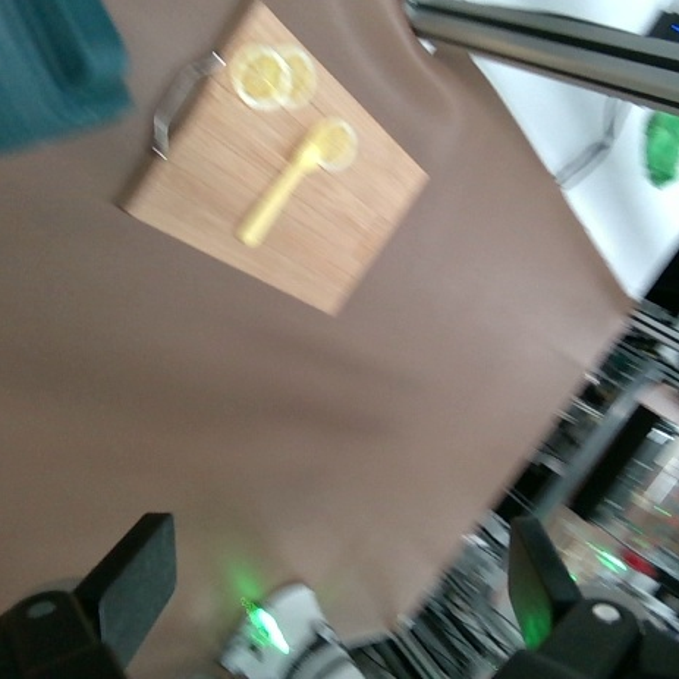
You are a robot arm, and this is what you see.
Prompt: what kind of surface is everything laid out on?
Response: a brown, slightly wrinkled covered tabletop

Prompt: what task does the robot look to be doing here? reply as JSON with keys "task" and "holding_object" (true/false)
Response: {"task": "unclear, maybe a kitchen-style manipulation task with the yellow utensil and lemon slices on the board", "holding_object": false}

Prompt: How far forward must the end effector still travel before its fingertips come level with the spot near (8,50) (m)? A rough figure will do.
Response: 0.08 m.

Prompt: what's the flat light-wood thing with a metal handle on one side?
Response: a cutting board

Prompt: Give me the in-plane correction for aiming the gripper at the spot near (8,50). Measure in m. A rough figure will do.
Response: Left by 0.14 m; up by 0.17 m.

